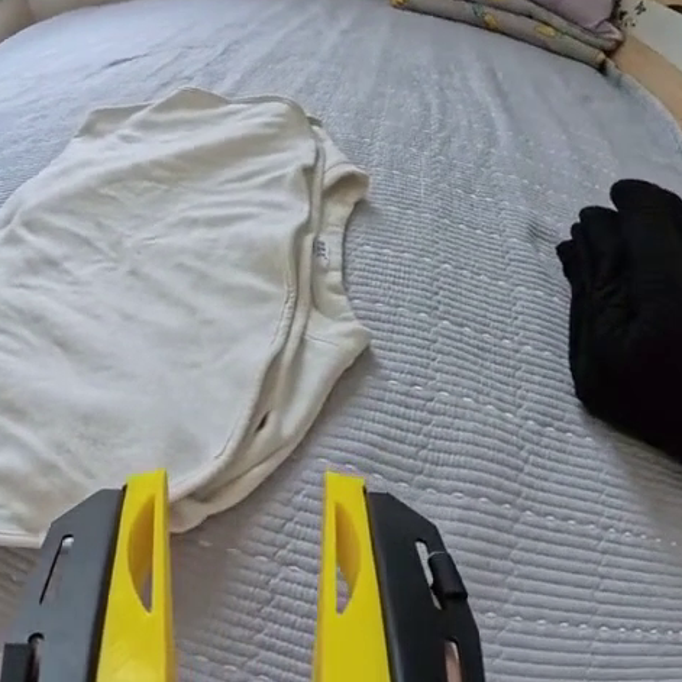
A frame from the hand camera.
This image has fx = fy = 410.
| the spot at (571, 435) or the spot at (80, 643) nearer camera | the spot at (80, 643) |
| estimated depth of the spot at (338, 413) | 24.8 centimetres |
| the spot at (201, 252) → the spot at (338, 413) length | 17.9 centimetres |
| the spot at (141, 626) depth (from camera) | 5.3 centimetres |
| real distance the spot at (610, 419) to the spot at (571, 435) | 3.8 centimetres |
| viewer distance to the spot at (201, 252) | 32.5 centimetres |
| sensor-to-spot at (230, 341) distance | 27.2 centimetres |
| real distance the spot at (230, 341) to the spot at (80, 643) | 23.3 centimetres |
